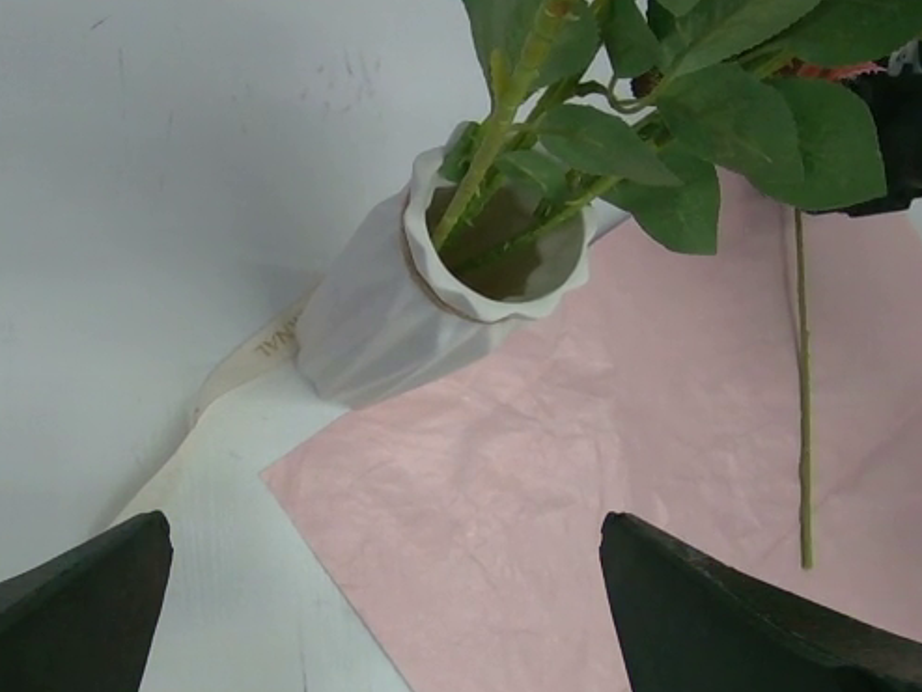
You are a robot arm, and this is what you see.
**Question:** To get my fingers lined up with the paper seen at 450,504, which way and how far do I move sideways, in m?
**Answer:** 0.041 m to the right

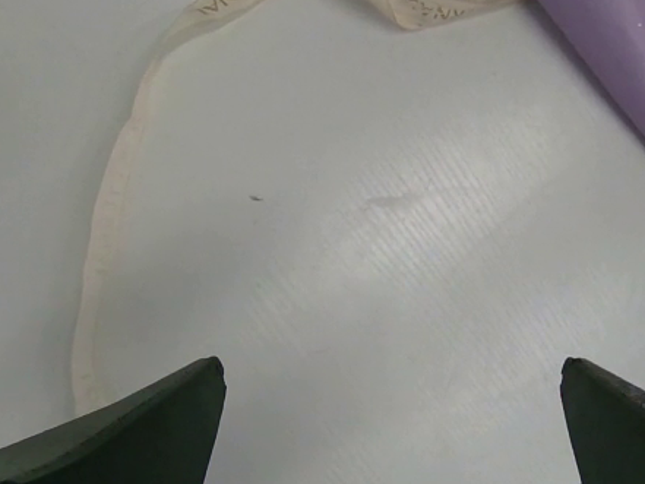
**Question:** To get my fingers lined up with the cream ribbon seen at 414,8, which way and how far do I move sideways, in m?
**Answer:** 0.012 m to the right

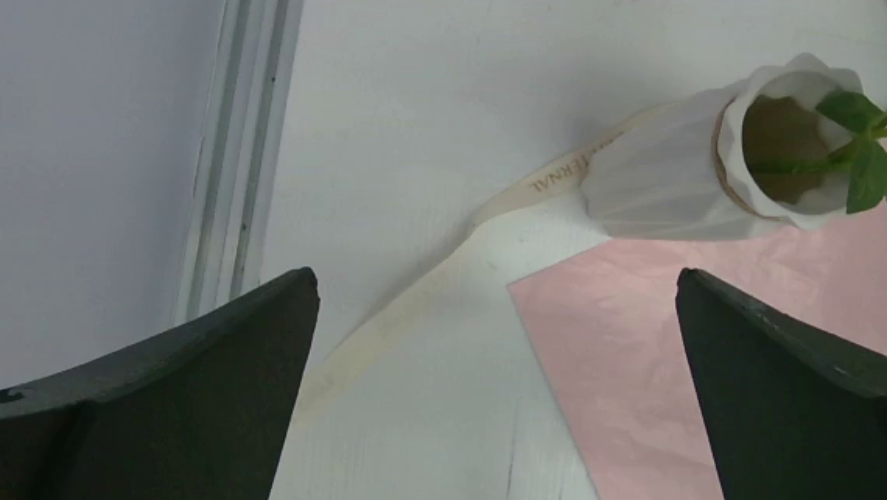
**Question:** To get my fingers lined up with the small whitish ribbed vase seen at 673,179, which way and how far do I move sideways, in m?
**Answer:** 0.085 m to the right

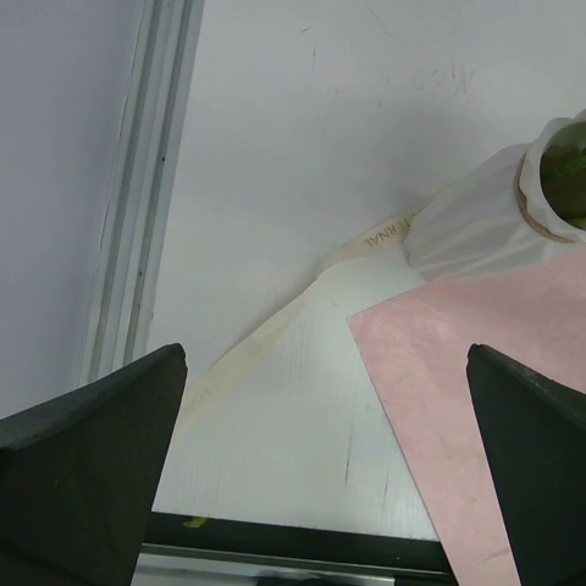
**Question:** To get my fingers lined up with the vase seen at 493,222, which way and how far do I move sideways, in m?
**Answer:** 0.101 m to the right

